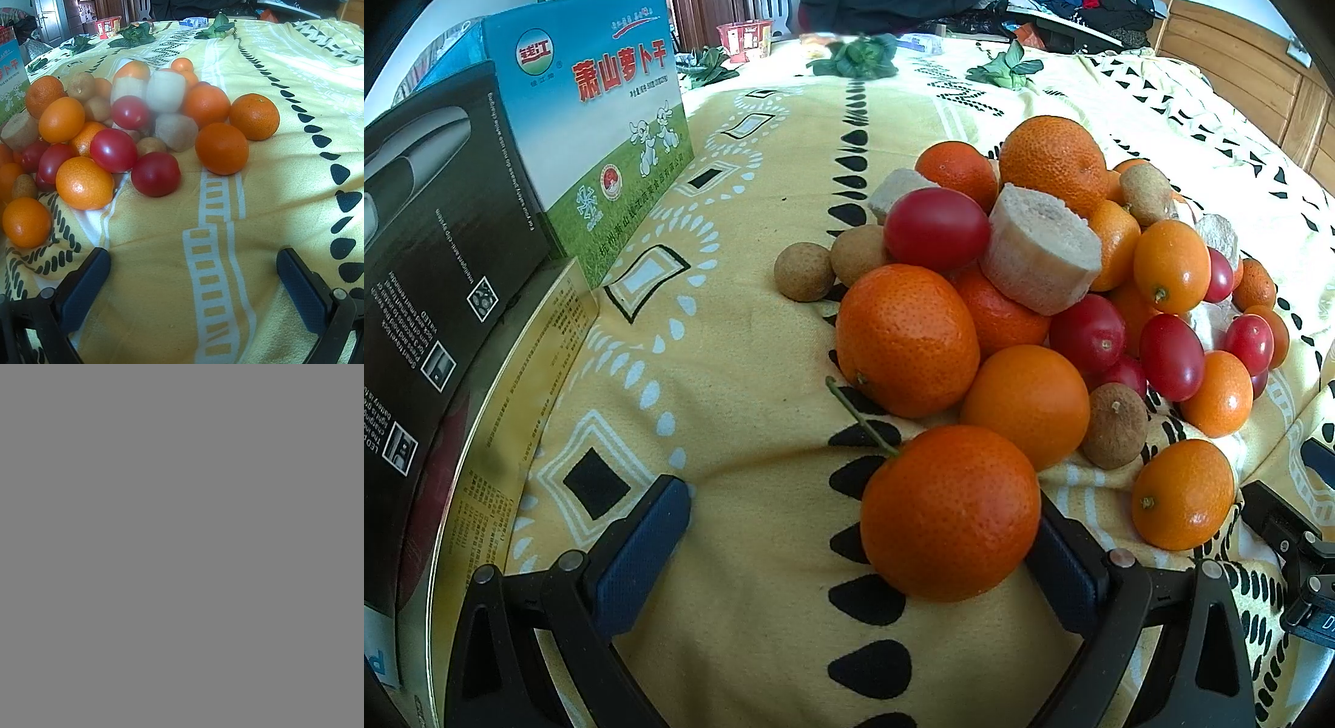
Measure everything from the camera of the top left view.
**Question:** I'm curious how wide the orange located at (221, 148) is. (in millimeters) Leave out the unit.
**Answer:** 33

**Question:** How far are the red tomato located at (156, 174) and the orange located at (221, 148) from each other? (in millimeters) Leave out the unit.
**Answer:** 40

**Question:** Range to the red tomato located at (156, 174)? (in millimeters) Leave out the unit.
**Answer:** 110

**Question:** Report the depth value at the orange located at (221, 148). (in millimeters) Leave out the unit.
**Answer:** 111

